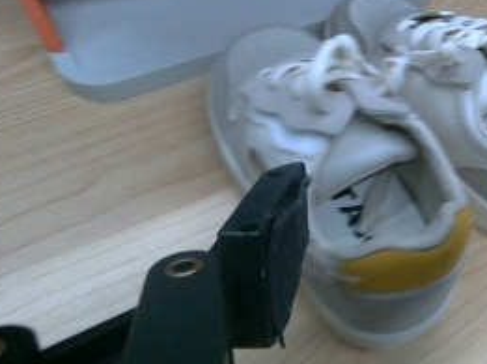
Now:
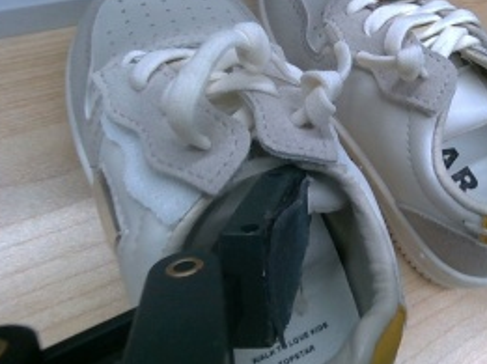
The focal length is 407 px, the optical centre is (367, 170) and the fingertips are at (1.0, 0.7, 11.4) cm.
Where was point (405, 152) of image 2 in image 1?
[453, 119]
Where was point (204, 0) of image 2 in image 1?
[296, 39]
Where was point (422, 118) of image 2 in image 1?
[462, 91]
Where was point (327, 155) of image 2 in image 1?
[403, 110]
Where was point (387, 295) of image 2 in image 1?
[456, 198]
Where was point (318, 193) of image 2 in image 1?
[395, 144]
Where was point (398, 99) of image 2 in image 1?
[443, 81]
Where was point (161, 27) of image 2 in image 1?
[272, 57]
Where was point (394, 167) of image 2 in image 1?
[446, 132]
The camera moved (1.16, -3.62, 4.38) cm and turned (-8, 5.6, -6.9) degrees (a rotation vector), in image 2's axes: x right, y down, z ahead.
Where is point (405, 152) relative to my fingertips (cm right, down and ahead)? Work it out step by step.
Match in image 1: (453, 119)
Lens distortion: small
With the camera's turn undone = (453, 119) rotated by (8, -5.6, 6.9) degrees = (423, 70)
Disparity in y = 70 - 152 = -82 px
Pixels from centre = 70 - 170 = -100 px
Depth = (focal length * move down - pixels from centre * move ahead) / disparity = (407 * (-3.62) - (-100) * 4.38) / (-82) = (-1473.34 - (-438)) / (-82) = -1035.34 / (-82) = 12.6 cm
Right of the camera = (x - centre x) * depth / focal length = (405 - 367) * 12.6 / 407 = 1.2 cm
Down from the camera = (y - centre y) * depth / focal length = (152 - 170) * 12.6 / 407 = -0.6 cm
From the fingertips = (right, down, depth) - fingertips = (1.2, -0.6, 12.6) - (1.0, 0.7, 11.4) = (0.2, -1.3, 1.2) cm
Between the fingers? no
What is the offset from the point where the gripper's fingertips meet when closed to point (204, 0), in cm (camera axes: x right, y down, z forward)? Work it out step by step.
Match in image 1: (296, 39)
Lens distortion: small
With the camera's turn undone = (296, 39) rotated by (8, -5.6, 6.9) degrees = (270, -42)
Disparity in x = 270 - 204 = 66 px
Pixels from centre = 270 - 367 = -97 px
Depth = (focal length * move right - pixels from centre * move ahead) / disparity = (407 * 1.16 - (-97) * 4.38) / 66 = (472.12 - (-424.86)) / 66 = 896.98 / 66 = 13.6 cm
Right of the camera = (x - centre x) * depth / focal length = (204 - 367) * 13.6 / 407 = -5.4 cm
Down from the camera = (y - centre y) * depth / focal length = (0 - 170) * 13.6 / 407 = -5.7 cm
From the fingertips = (right, down, depth) - fingertips = (-5.4, -5.7, 13.6) - (1.0, 0.7, 11.4) = (-6.4, -6.4, 2.2) cm
Between the fingers? no
